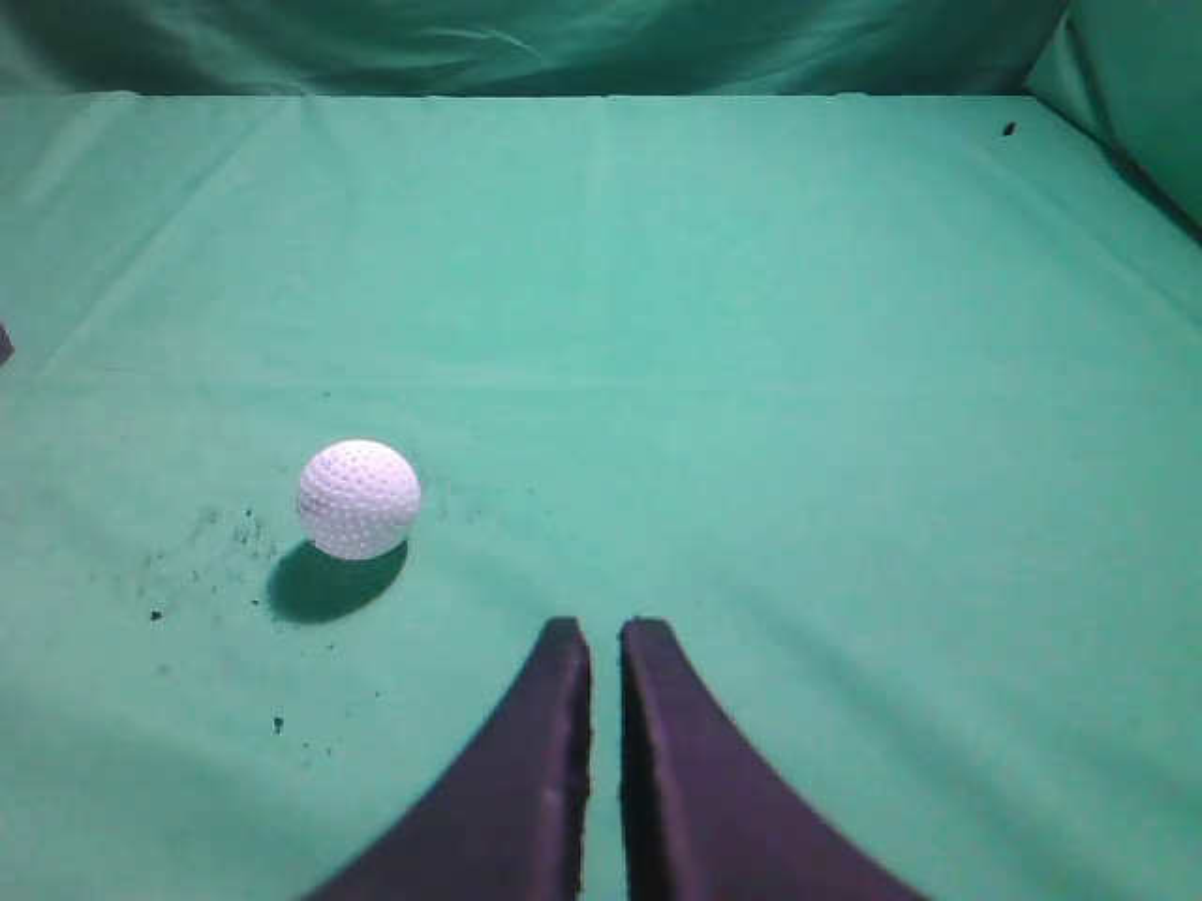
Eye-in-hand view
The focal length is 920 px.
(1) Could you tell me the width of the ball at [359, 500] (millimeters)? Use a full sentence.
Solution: The real width of the ball at [359, 500] is roughly 39 millimeters.
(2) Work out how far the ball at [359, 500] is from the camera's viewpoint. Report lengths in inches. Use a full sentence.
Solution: From where the picture was taken, the ball at [359, 500] is about 12 inches away.
